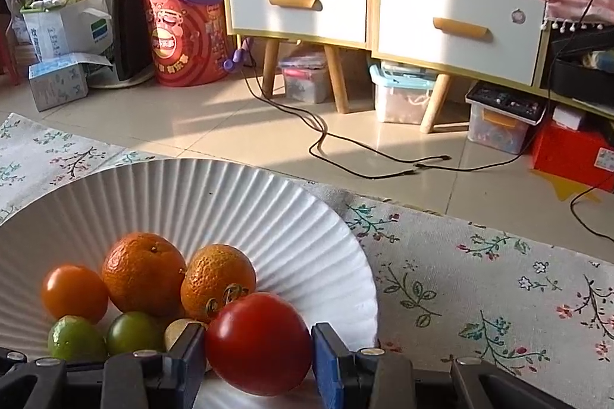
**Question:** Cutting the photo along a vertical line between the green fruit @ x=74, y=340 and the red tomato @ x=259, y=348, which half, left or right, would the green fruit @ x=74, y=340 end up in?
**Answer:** Left

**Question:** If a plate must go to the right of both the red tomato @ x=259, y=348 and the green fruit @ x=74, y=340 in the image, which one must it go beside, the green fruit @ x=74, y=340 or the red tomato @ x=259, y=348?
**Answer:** The red tomato

